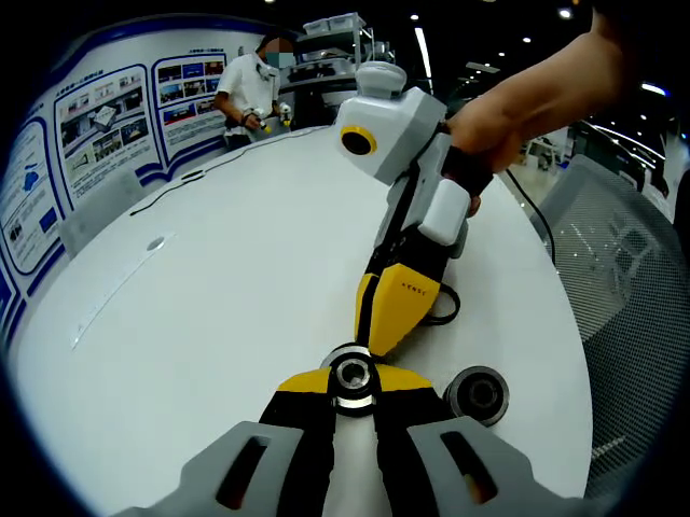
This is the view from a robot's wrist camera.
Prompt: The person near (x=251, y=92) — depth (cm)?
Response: About 100.9 cm.

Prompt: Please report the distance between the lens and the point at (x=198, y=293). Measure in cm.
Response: About 20.1 cm.

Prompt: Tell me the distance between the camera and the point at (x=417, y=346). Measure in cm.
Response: About 15.1 cm.

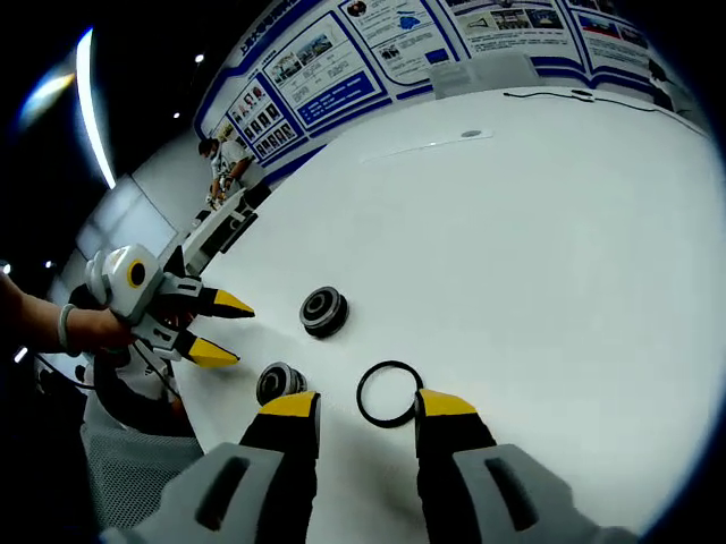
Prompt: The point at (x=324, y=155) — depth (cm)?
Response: About 78.1 cm.

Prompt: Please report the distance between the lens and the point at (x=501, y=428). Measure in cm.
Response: About 9.3 cm.

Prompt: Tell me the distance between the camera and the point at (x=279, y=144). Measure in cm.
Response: About 258.7 cm.

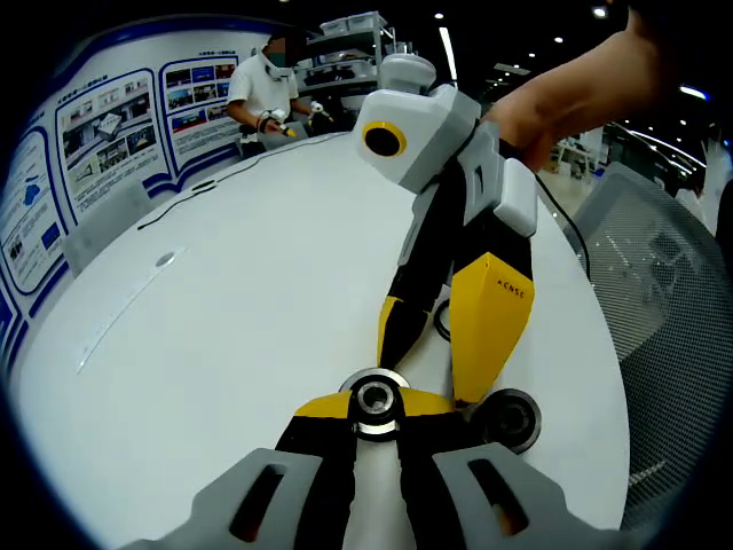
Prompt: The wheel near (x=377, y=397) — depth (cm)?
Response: About 12.3 cm.

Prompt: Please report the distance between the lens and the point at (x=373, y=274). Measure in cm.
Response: About 22.9 cm.

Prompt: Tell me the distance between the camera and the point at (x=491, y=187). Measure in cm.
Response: About 8.2 cm.

